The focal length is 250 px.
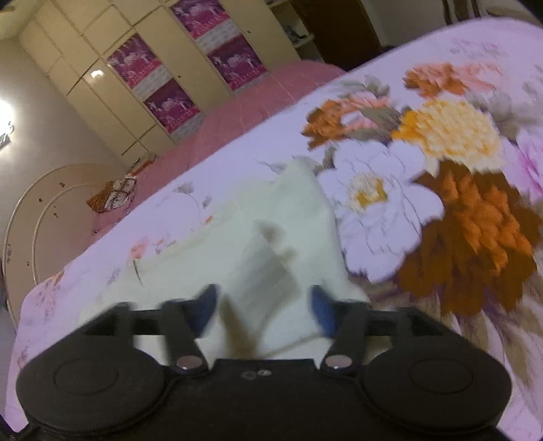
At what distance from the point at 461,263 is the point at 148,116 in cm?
256.8

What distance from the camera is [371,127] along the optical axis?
240mm

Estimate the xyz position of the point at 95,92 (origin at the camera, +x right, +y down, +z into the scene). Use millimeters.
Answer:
(-1669, -1363, 1713)

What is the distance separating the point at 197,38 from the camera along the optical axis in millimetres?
1668

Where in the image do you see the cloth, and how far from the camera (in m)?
(272,243), 0.198 m

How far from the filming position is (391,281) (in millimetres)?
144

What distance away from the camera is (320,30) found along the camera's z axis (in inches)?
81.38

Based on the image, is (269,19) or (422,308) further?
(269,19)

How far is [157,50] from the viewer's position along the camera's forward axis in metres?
1.647

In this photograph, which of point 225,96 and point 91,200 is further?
point 225,96

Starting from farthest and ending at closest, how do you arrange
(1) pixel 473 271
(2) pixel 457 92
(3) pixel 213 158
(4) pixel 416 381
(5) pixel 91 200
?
(5) pixel 91 200 > (3) pixel 213 158 > (2) pixel 457 92 > (1) pixel 473 271 > (4) pixel 416 381

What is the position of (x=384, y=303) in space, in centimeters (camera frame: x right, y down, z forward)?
(7.1, 4.3, 13.9)

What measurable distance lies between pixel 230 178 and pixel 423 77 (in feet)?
1.016

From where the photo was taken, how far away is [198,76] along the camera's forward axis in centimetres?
191.5

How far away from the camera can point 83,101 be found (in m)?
1.719

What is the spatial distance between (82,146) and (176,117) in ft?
3.115

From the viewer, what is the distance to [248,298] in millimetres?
175

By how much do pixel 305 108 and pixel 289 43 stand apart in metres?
2.189
